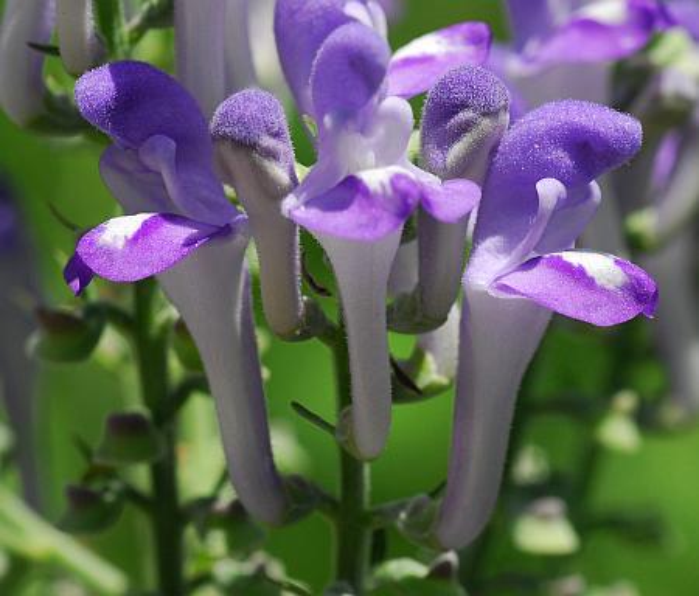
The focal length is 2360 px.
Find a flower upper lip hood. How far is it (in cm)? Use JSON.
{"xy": [542, 157], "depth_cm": 11.2}
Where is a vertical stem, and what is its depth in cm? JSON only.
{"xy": [351, 488], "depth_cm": 11.7}
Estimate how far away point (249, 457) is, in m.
0.117
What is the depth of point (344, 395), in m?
0.115
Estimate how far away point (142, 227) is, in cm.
10.7
